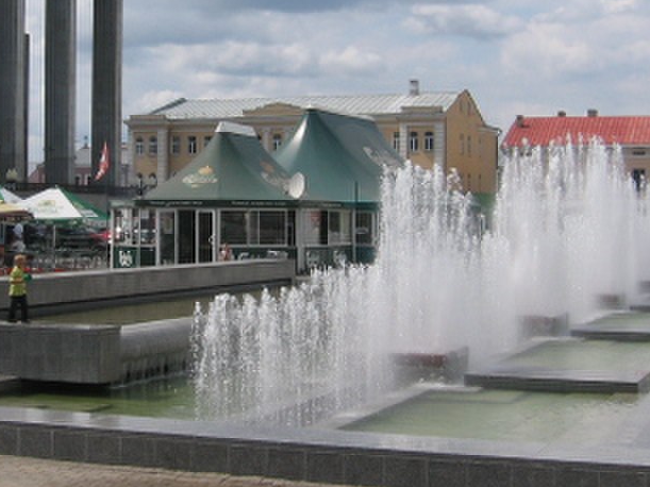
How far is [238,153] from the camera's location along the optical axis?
3662 cm

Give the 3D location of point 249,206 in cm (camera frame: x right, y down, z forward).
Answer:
(-222, -108, 3604)

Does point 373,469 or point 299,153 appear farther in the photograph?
point 299,153

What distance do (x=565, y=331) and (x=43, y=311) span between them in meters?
9.43

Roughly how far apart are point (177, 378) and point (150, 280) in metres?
8.45

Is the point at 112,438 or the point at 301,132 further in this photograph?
the point at 301,132

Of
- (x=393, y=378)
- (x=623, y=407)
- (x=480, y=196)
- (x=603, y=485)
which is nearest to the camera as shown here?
(x=603, y=485)

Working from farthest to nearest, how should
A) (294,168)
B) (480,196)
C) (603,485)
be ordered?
(480,196) → (294,168) → (603,485)

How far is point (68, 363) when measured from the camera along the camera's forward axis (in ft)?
53.8

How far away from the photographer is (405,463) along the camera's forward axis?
8.91 meters

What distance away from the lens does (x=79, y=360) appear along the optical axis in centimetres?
1634

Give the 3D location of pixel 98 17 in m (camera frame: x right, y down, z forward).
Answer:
(-12.12, -12.09, 64.93)

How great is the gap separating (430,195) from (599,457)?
3320 cm

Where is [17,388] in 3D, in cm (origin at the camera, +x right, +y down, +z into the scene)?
(-415, 196, 1649)

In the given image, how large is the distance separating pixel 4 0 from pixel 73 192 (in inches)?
393

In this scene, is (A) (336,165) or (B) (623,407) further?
(A) (336,165)

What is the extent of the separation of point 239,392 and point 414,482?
802cm

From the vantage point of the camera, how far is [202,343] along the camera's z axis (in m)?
18.6

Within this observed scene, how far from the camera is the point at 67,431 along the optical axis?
32.7 ft

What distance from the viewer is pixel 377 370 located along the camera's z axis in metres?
16.5

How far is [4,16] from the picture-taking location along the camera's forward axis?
57.1m

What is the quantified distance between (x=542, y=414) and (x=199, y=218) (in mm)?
23773

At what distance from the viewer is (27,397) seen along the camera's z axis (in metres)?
16.3
